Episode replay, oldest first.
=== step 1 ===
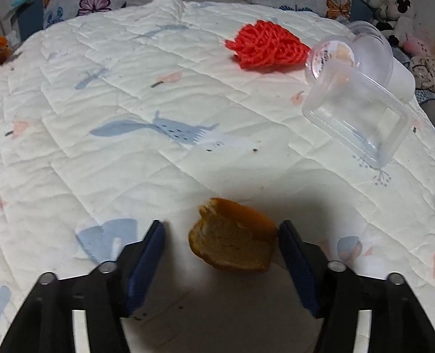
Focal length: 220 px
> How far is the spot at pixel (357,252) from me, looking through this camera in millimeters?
About 119 millimeters.
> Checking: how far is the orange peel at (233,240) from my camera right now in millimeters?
About 104 millimeters.
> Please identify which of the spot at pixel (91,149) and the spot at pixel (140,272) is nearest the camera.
The spot at pixel (140,272).
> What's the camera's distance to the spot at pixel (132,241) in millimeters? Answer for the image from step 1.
About 119 millimeters.
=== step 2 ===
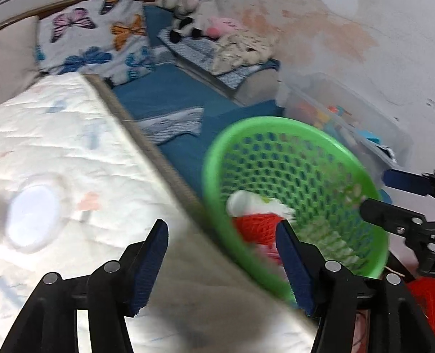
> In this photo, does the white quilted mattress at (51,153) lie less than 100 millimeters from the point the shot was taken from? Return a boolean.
False
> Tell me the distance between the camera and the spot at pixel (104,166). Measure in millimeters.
About 224 millimeters.
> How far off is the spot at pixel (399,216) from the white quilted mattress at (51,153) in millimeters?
About 352 millimeters.
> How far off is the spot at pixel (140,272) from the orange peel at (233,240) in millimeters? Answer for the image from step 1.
About 46 millimeters.
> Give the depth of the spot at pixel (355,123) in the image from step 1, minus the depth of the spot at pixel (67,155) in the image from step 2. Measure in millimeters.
-55 millimeters.
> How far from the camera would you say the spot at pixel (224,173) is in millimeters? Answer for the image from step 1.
About 146 millimeters.
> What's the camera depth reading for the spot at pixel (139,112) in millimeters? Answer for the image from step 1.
About 172 millimeters.
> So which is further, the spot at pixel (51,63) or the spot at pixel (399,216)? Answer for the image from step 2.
The spot at pixel (51,63).
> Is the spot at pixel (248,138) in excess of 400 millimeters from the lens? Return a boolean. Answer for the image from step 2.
False
